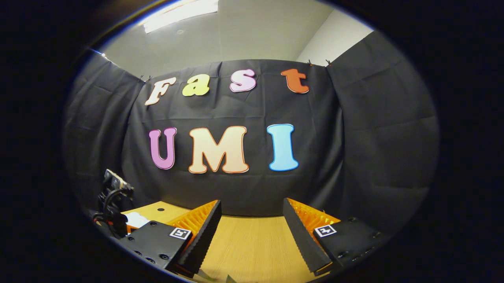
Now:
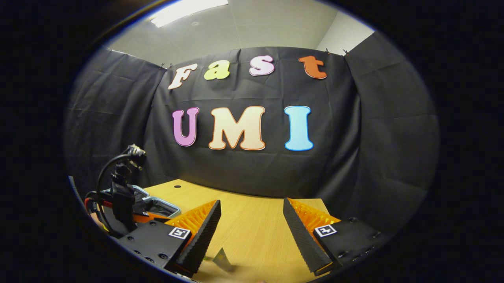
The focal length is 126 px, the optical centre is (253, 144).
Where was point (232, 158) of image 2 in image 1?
[214, 182]
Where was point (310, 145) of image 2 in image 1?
[295, 164]
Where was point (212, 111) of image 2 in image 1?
[191, 132]
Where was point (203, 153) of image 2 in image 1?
[183, 176]
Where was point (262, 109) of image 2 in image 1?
[243, 129]
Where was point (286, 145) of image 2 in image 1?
[271, 166]
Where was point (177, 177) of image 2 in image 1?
[159, 200]
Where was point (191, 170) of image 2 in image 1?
[173, 194]
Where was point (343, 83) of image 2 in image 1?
[326, 96]
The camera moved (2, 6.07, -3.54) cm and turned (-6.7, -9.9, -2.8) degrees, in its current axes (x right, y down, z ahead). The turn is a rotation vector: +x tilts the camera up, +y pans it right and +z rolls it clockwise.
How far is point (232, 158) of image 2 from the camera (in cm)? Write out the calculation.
Same point in image 1: (214, 182)
Lens distortion: too large to triangulate
Estimated depth ≈ 77.9 cm
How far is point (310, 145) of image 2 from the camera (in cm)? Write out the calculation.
Same point in image 1: (295, 164)
Lens distortion: small
With the camera's turn undone = (295, 164) rotated by (6.7, 9.9, 2.8) degrees = (319, 153)
Disparity in x = 319 - 310 = 9 px, too small to triangulate
Estimated depth ≈ 70.8 cm
